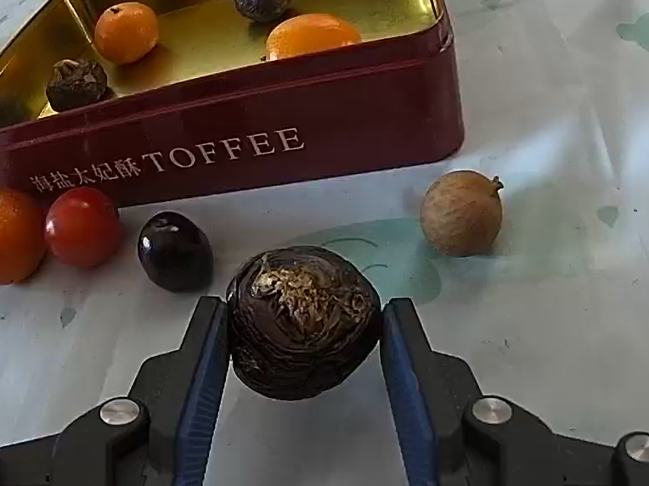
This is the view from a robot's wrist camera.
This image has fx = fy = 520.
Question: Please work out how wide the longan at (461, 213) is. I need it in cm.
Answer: ~2.5 cm

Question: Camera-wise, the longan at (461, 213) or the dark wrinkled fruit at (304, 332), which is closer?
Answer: the dark wrinkled fruit

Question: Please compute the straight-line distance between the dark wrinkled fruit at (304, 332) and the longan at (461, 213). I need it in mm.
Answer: ~59 mm

